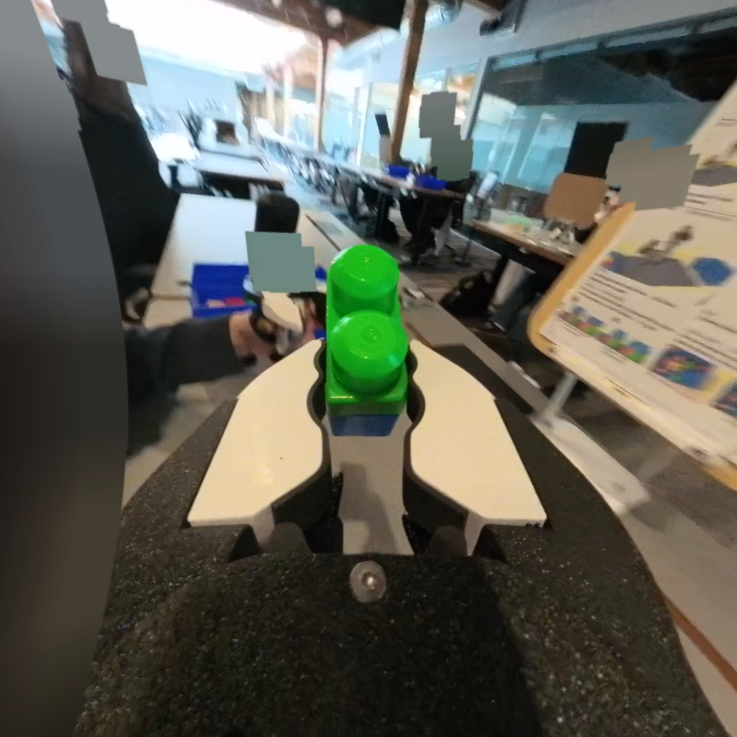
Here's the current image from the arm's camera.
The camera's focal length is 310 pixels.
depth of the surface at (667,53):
293.9 cm
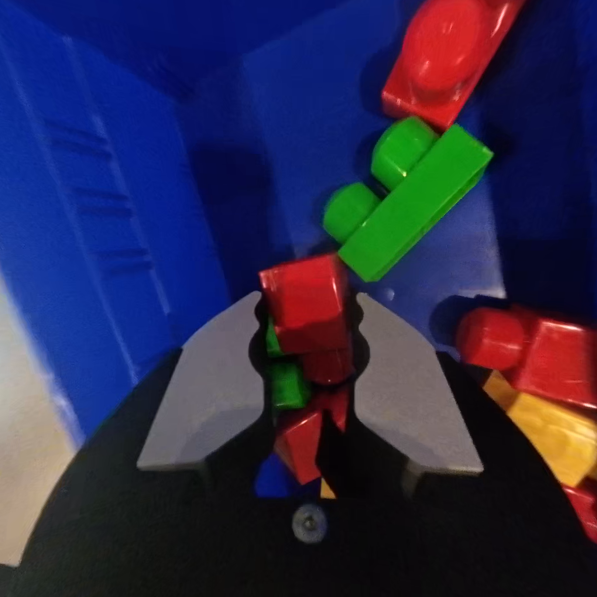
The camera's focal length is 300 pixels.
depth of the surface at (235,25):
14.1 cm
